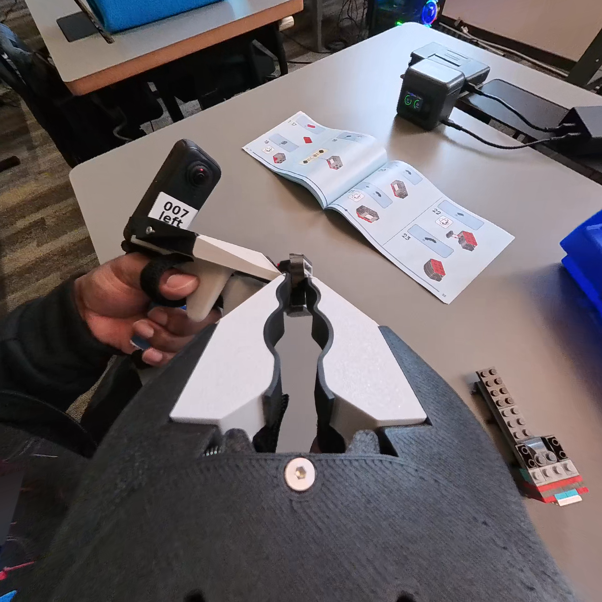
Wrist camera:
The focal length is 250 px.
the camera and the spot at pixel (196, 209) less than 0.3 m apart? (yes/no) yes
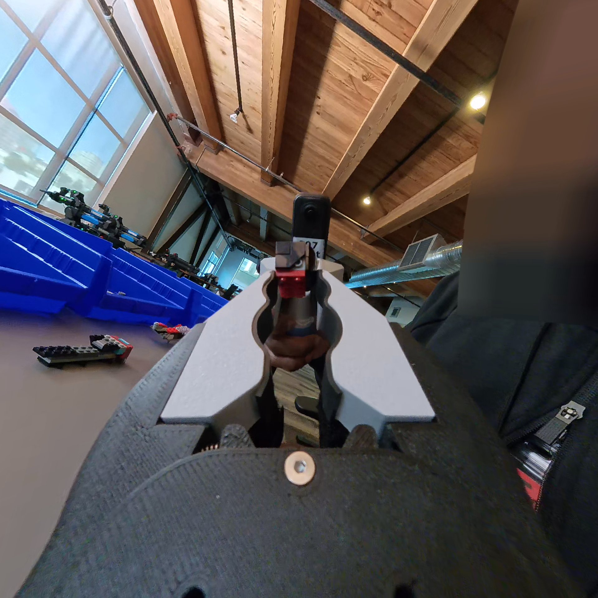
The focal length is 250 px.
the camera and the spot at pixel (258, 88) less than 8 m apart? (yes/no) yes
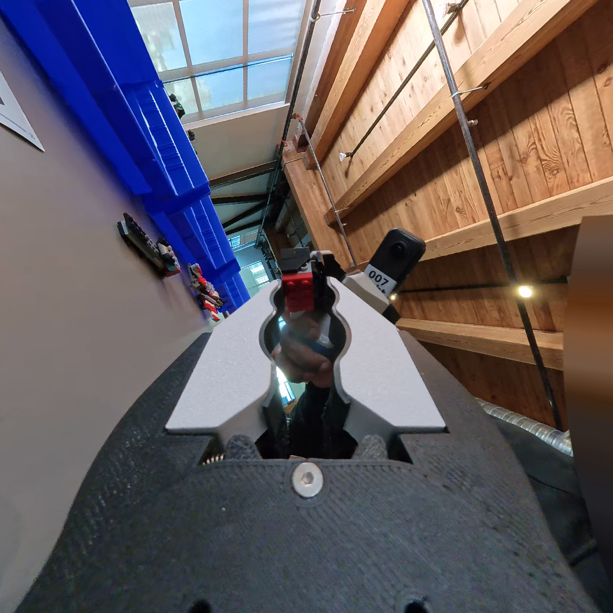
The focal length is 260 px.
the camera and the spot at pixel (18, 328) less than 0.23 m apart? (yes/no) yes
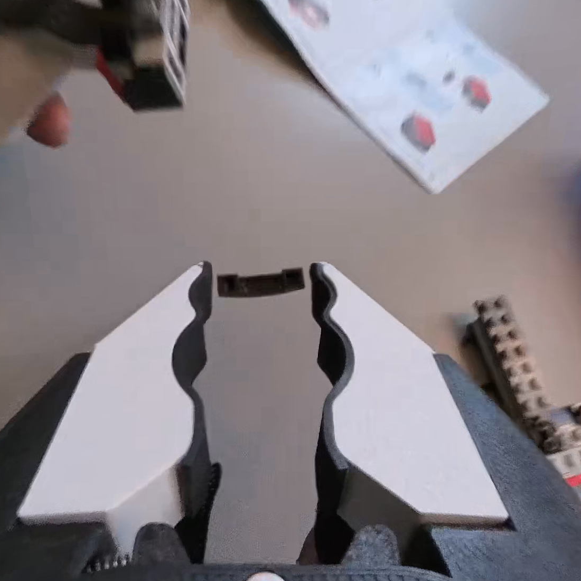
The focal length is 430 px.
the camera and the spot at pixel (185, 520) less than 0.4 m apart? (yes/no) yes
